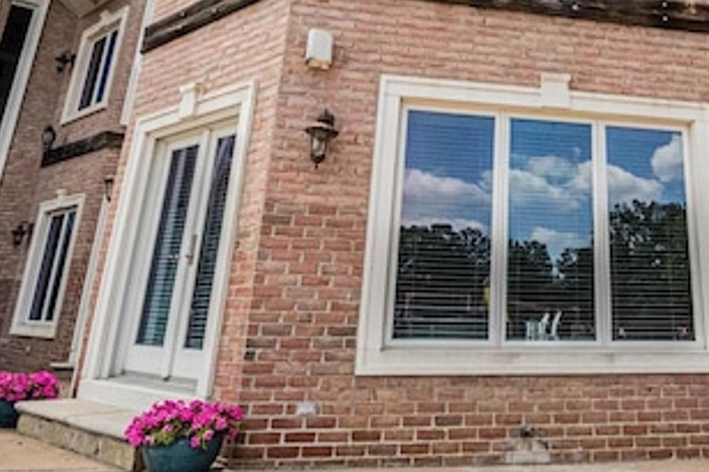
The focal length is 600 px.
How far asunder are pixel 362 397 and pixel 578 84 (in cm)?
279

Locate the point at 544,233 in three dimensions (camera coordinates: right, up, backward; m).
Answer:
(1.44, 0.01, -4.42)

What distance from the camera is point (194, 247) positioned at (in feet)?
17.3

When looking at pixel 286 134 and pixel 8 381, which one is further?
pixel 8 381

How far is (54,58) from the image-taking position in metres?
12.2

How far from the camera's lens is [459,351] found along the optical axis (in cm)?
427

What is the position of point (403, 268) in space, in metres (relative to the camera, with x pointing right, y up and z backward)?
(0.38, -0.22, -4.41)

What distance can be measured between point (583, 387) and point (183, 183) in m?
3.66

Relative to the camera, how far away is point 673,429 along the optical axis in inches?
160

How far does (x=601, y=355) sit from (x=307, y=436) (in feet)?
6.71

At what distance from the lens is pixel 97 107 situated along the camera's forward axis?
1078 centimetres

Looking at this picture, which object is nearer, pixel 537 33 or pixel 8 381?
pixel 537 33

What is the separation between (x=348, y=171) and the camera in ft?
14.5

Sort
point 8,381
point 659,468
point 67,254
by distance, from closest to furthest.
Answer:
point 659,468
point 8,381
point 67,254

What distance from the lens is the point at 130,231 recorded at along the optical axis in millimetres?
5703

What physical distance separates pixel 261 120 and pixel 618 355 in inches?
123

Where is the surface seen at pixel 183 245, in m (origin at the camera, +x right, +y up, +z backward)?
(-1.29, -0.03, -5.37)

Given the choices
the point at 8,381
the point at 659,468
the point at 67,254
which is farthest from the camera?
the point at 67,254

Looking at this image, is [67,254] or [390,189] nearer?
[390,189]

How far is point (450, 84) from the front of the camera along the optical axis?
14.6 feet

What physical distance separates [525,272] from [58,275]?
8.50m

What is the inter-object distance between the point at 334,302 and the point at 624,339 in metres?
2.12

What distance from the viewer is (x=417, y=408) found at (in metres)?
4.20
